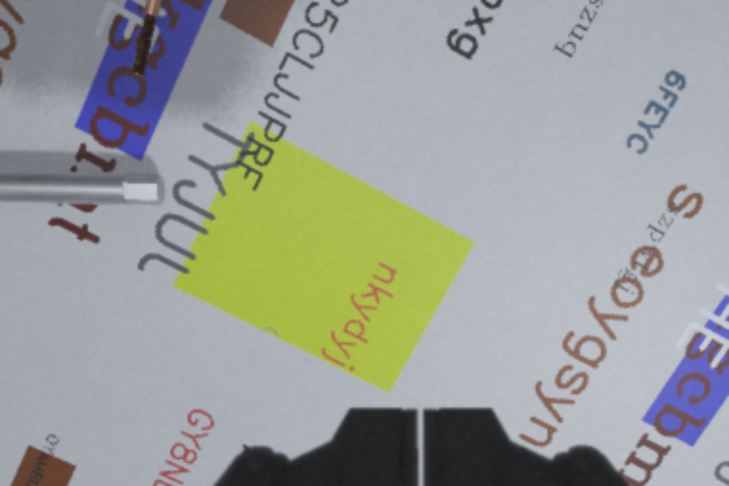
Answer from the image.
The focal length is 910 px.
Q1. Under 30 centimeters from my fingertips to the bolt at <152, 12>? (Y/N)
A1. Y

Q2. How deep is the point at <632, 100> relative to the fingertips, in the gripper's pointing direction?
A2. Around 14.5 centimeters to go.

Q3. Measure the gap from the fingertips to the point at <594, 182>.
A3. Approximately 15.4 centimeters.

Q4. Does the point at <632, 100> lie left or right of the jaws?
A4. Right, no doubt.

